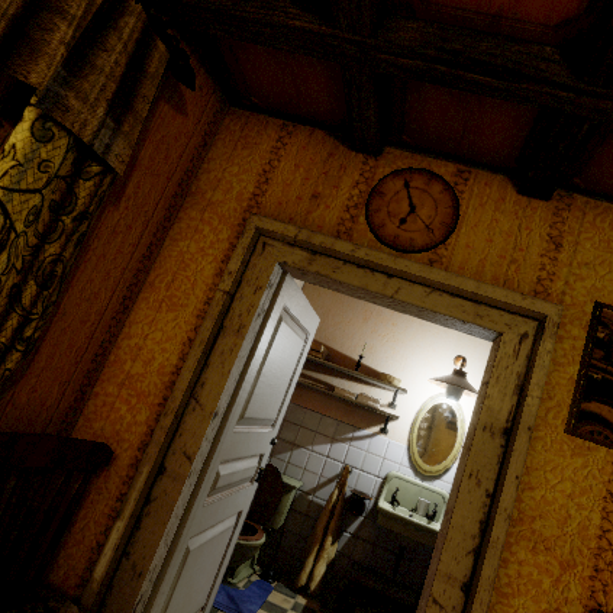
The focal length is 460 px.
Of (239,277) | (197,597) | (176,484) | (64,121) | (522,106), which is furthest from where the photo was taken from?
(197,597)

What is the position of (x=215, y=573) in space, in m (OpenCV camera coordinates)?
(-0.54, 1.61, 2.92)

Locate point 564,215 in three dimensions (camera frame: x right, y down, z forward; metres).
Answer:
(1.22, -0.43, 2.09)

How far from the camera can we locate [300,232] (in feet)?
7.37

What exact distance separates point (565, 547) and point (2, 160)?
2332mm

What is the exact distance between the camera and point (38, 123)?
4.56ft

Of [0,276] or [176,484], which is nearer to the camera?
[0,276]

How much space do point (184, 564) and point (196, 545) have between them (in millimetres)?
102

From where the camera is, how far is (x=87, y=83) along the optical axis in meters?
1.42

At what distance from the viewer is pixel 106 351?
2284 mm

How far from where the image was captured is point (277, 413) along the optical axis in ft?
10.4

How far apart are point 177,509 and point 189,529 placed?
0.63 feet

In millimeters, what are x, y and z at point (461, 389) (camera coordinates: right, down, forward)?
(1430, 750, 4168)

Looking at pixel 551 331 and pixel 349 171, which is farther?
pixel 349 171

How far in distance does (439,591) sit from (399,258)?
1375 mm

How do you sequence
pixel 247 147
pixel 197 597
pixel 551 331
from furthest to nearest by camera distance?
pixel 197 597, pixel 247 147, pixel 551 331

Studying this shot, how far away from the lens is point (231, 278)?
2.25 m

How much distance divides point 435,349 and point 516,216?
2671mm

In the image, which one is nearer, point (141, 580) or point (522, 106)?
point (522, 106)

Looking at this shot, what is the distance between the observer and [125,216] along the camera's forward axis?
209 cm

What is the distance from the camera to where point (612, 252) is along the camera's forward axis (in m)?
2.01

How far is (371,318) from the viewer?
4836 millimetres

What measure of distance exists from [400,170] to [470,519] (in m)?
1.61
